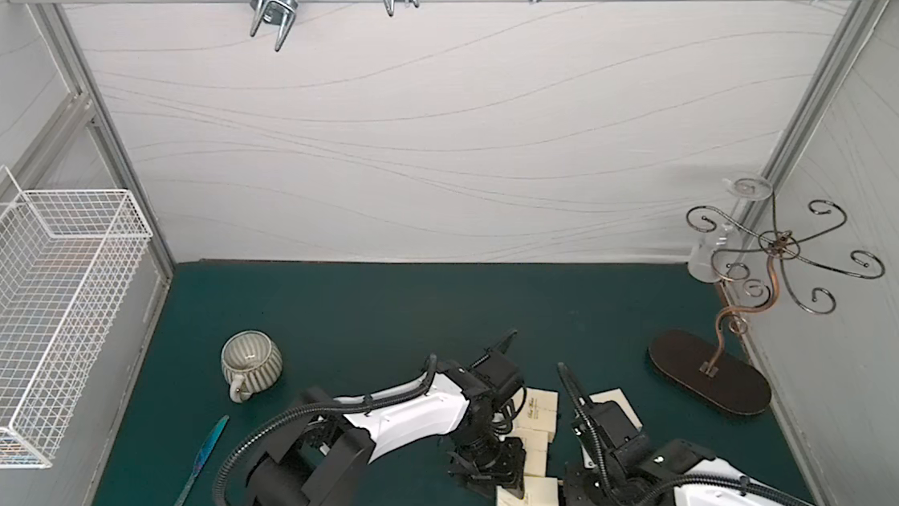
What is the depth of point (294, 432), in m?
0.558
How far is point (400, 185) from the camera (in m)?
1.129
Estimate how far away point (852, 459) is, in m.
0.935
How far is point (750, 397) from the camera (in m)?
1.028
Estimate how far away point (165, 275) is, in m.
1.242
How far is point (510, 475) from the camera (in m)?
0.800
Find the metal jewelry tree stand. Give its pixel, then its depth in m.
(758, 250), 0.824 m
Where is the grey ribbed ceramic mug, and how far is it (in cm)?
(251, 357), 107.4 cm
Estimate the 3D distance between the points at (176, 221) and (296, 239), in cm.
23.8
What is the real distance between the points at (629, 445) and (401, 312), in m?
0.600
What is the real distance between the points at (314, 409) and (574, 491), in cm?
40.5
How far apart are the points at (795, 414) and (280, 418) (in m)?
0.994
